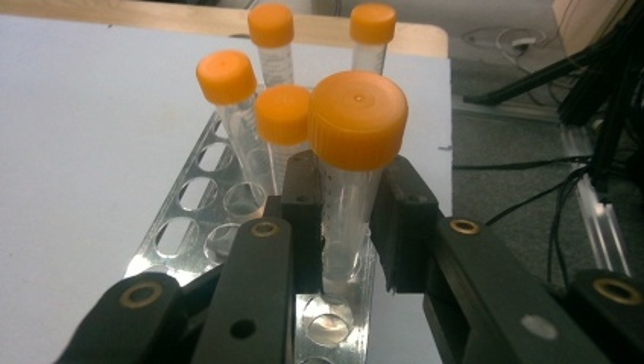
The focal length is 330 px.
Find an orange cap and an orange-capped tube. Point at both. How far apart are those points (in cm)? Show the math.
Orange cap: pixel (269, 17), depth ≈ 15.0 cm
Orange-capped tube: pixel (372, 29), depth ≈ 14.9 cm
Difference across the image ≈ 4.7 cm
Depth difference = 15.0 − 14.9 = 0.1 cm
Straight-line distance = √(difference across the image² + depth difference²) = √(4.7² + 0.1²) = 4.7 cm
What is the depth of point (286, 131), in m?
0.108
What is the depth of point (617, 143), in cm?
104.0
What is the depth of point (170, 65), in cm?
35.0
